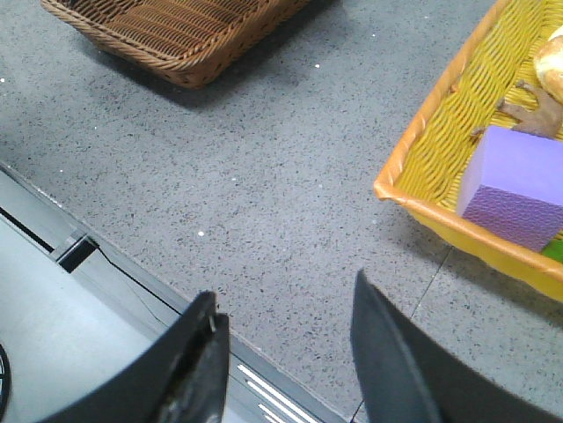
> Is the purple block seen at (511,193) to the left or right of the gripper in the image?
right
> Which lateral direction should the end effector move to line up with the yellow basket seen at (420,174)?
right
